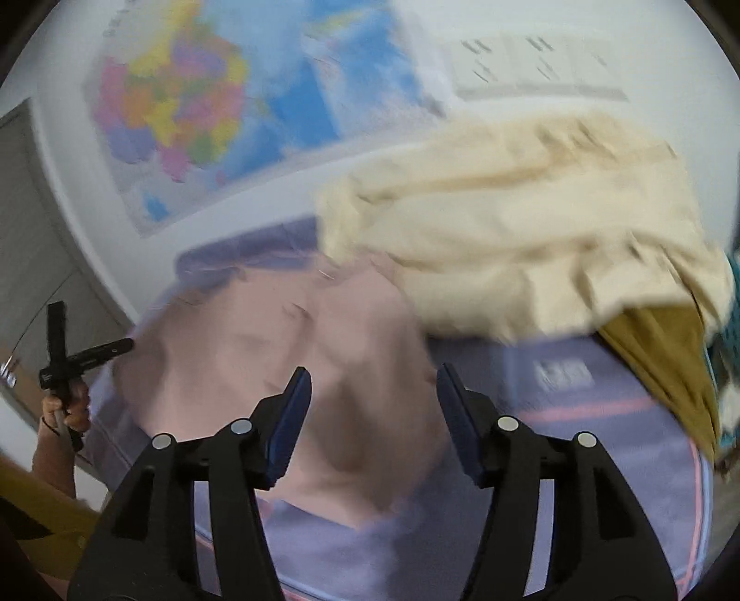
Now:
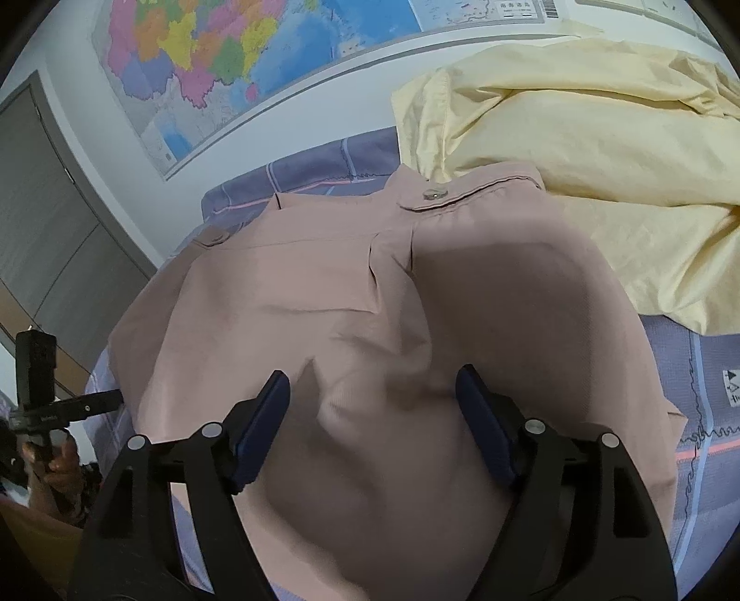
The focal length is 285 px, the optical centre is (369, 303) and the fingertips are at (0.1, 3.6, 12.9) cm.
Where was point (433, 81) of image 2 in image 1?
[342, 188]
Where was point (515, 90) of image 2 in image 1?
[394, 192]
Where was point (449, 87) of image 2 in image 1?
[351, 192]
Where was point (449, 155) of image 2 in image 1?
[351, 242]
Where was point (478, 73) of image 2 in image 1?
[371, 181]
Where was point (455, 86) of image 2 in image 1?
[356, 191]
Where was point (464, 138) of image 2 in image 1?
[359, 230]
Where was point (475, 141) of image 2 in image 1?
[364, 233]
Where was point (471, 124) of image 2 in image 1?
[365, 219]
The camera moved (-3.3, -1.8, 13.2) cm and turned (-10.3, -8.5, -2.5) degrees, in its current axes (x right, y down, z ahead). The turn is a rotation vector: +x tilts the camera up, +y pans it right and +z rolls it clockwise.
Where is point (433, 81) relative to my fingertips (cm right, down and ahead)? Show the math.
Same point in image 1: (342, 188)
Lens distortion: too large to triangulate
Depth by eye ≈ 19.1 cm
Right of the camera ≈ 5.7 cm
Down from the camera ≈ -19.7 cm
From the fingertips = (right, down, depth) - fingertips = (5.7, -19.7, 19.1) - (0.1, 3.6, 12.9) = (5.6, -23.3, 6.2) cm
Between the fingers? no
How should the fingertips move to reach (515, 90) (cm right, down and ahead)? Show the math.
Same point in image 1: (394, 192)
Lens distortion: too large to triangulate
Depth by eye ≈ 15.1 cm
Right of the camera ≈ 11.3 cm
Down from the camera ≈ -16.5 cm
From the fingertips = (right, down, depth) - fingertips = (11.3, -16.5, 15.1) - (0.1, 3.6, 12.9) = (11.2, -20.1, 2.2) cm
Between the fingers? no
